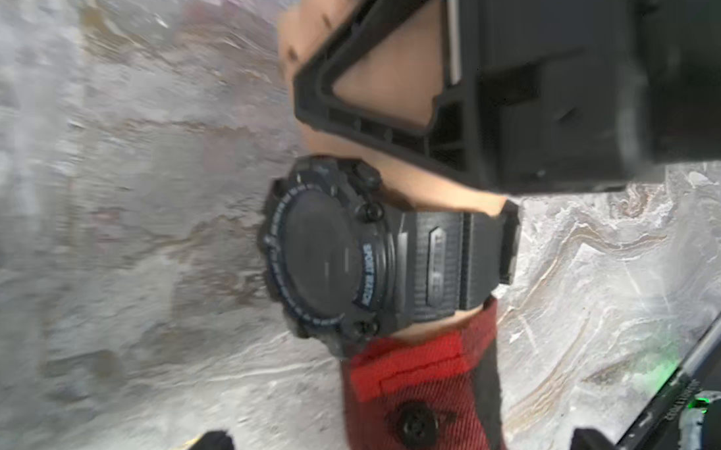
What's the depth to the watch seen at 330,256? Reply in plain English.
Looks like 14.5 cm.
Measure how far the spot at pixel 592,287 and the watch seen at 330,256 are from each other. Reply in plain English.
It's about 23.0 cm.
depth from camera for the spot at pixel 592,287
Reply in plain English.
Estimated at 29.6 cm.
